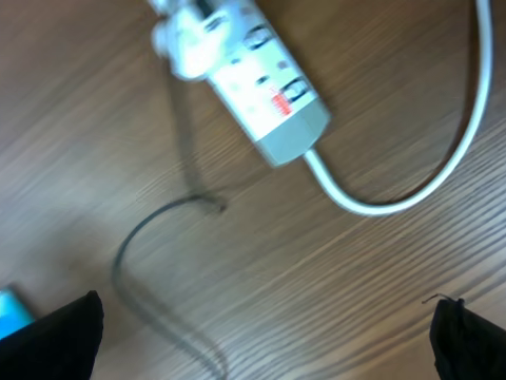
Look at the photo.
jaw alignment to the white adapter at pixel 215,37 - 0.04 m left, 0.07 m up
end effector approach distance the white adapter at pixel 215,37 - 0.21 m
